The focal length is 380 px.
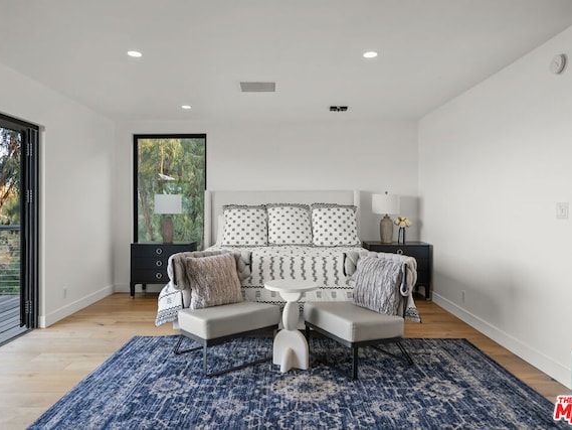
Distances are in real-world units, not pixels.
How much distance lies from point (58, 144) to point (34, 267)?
4.25 ft

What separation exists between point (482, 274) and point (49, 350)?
155 inches

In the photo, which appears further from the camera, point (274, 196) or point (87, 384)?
point (274, 196)

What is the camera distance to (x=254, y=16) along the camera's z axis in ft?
7.83

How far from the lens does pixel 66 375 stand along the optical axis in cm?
266

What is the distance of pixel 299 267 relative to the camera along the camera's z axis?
3.58 metres

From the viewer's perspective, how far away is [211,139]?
5.32 meters

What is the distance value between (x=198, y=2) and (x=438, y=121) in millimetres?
3396

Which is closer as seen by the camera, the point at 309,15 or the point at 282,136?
the point at 309,15

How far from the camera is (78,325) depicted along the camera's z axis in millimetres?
3757

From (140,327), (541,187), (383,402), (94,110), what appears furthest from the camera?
(94,110)

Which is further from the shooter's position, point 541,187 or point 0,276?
point 0,276

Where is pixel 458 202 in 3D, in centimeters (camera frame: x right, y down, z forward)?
(189, -13, 415)

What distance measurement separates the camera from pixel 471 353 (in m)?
3.06

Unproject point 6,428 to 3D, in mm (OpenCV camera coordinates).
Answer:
(-1500, 1144, 2003)

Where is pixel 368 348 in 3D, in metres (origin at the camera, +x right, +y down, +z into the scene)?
(0.69, 1.12, 3.17)

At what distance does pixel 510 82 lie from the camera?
3216 millimetres

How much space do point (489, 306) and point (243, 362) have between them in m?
2.31

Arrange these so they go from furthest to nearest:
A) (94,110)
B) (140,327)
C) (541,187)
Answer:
(94,110), (140,327), (541,187)

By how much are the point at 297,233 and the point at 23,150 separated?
3011mm

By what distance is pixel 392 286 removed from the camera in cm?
278

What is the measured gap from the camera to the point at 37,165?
145 inches

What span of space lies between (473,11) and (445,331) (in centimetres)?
273
